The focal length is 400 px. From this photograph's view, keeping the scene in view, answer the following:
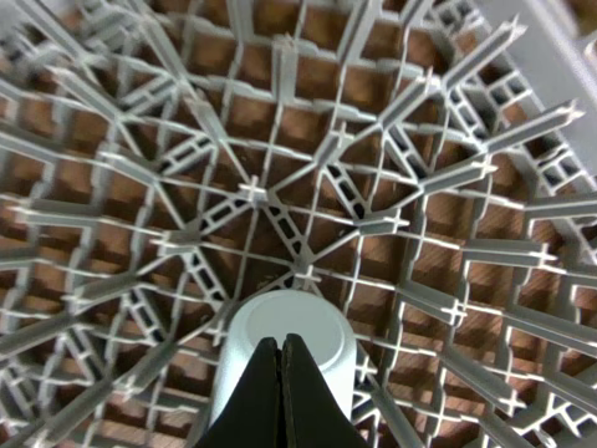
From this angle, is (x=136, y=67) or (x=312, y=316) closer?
(x=312, y=316)

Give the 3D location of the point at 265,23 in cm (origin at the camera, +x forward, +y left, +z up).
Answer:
(29.0, 2.4, 14.6)

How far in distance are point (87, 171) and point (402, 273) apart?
23.9 centimetres

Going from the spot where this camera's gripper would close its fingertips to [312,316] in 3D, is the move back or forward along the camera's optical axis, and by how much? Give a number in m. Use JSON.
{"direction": "forward", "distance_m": 0.094}

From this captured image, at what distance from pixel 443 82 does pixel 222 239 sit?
0.624ft

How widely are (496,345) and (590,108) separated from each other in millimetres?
164

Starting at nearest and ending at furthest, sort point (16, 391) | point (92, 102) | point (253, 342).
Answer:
point (253, 342)
point (92, 102)
point (16, 391)

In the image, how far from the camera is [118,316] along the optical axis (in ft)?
0.886

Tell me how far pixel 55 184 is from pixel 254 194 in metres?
0.174

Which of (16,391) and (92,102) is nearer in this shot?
(92,102)

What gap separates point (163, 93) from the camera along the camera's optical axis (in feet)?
0.918

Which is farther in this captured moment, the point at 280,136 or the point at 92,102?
the point at 280,136

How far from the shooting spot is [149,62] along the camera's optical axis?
11.14 inches

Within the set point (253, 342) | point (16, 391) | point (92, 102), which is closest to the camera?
point (253, 342)

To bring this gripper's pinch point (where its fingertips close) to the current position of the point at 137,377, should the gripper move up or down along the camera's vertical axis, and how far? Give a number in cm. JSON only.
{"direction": "down", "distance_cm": 4.5}

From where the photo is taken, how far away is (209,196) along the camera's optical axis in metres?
0.286

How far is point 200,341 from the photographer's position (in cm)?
28.4

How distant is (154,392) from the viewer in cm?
26.5

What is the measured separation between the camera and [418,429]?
0.291m

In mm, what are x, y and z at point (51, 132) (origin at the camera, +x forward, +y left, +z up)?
(282, 181, 67)

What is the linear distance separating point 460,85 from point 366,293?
0.158 m

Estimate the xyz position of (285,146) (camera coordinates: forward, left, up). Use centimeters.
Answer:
(29.0, 1.0, 5.6)

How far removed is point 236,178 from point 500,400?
0.671ft

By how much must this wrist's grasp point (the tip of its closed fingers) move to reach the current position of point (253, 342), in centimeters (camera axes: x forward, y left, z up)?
(7.8, 1.3, -1.6)

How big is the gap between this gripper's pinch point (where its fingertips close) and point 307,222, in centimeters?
18.2

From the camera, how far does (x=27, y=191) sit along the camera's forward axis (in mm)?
282

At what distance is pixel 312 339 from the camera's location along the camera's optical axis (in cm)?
17.9
